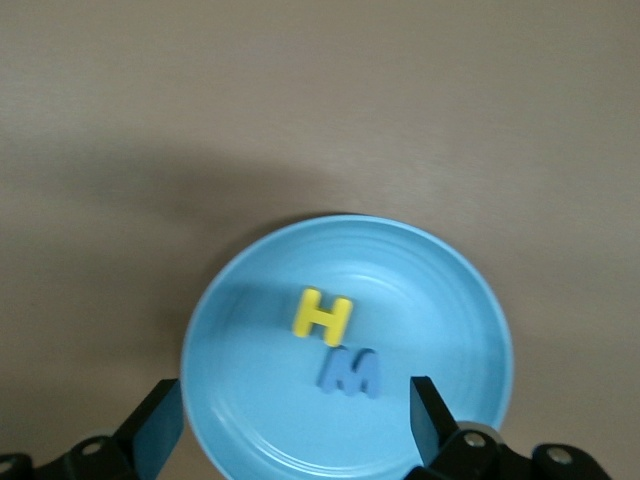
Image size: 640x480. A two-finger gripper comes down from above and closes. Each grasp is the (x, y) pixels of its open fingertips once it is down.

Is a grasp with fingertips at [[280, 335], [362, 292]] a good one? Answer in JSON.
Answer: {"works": true}

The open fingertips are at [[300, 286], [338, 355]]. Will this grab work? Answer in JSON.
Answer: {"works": false, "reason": "blocked"}

